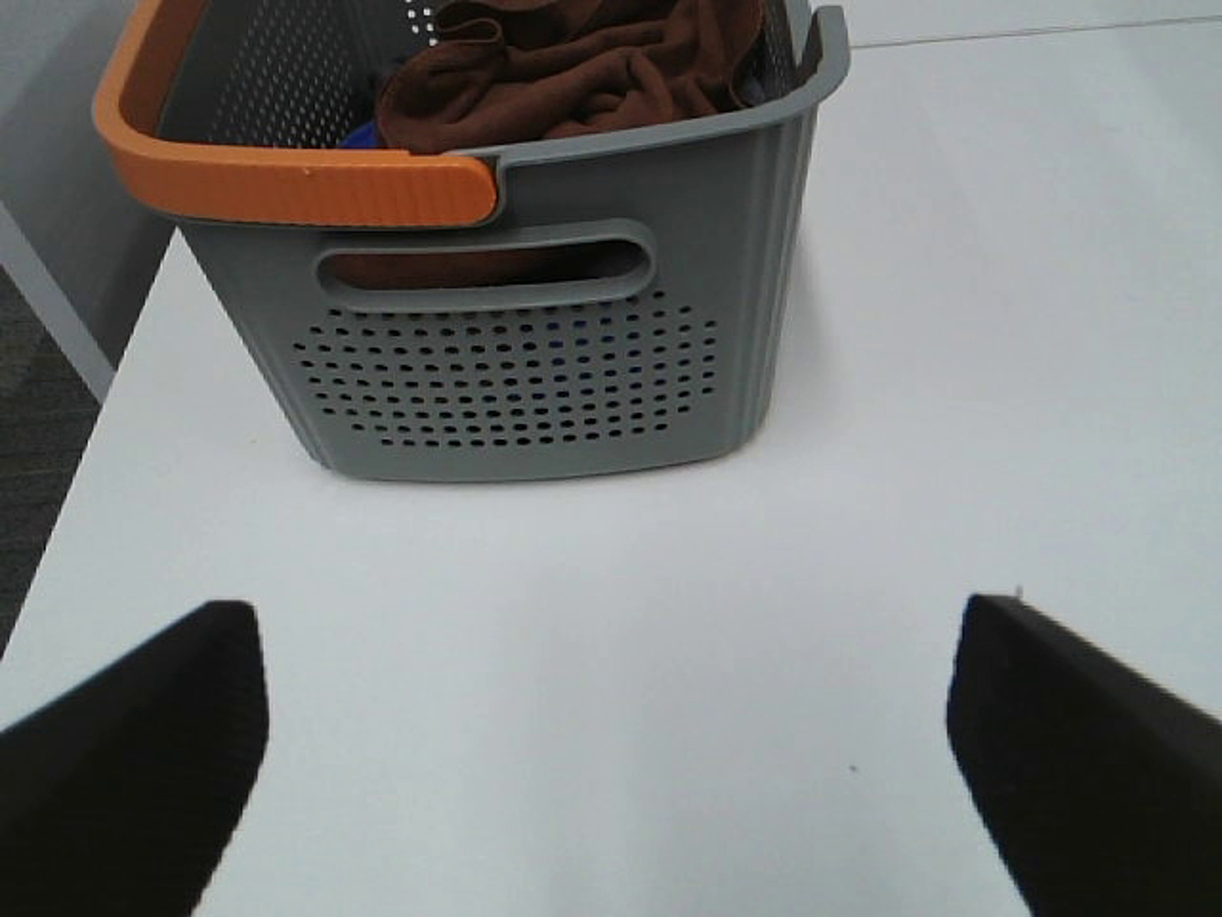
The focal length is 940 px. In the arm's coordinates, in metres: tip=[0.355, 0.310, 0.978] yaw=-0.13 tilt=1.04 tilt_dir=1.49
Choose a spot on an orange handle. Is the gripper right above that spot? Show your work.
Orange handle: pixel (287, 182)
Spot straight below the gripper: below the picture
Error right in the picture ≈ -0.107 m
Error up in the picture ≈ 0.198 m
Picture right, in the arm's axes = (cos(yaw), sin(yaw)) = (cos(-0.13), sin(-0.13)) = (0.992, -0.130)
Picture up, in the arm's axes = (-sin(yaw), cos(yaw)) = (0.130, 0.992)
Move = error right × picture right + error up × picture up = -0.107 × (0.992, -0.130) + 0.198 × (0.130, 0.992) = (-0.080, 0.210) m
Goal = tip + move = (0.355, 0.310) + (-0.080, 0.210) = (0.275, 0.520) m
Distance to move = √((-0.080)² + 0.210²) = 0.225 m
Lined up (within 0.02 m)? 0.225 ≥ 0.02, so no
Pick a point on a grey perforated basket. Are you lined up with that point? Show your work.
Grey perforated basket: pixel (552, 363)
Spot straight below the gripper: below the picture
Error right in the picture ≈ -0.032 m
Error up in the picture ≈ 0.204 m
Picture right, in the arm's axes = (cos(yaw), sin(yaw)) = (cos(-0.13), sin(-0.13)) = (0.992, -0.130)
Picture up, in the arm's axes = (-sin(yaw), cos(yaw)) = (0.130, 0.992)
Move = error right × picture right + error up × picture up = -0.032 × (0.992, -0.130) + 0.204 × (0.130, 0.992) = (-0.005, 0.207) m
Goal = tip + move = (0.355, 0.310) + (-0.005, 0.207) = (0.350, 0.517) m
Distance to move = √((-0.005)² + 0.207²) = 0.207 m
Lined up (within 0.02 m)? 0.207 ≥ 0.02, so no
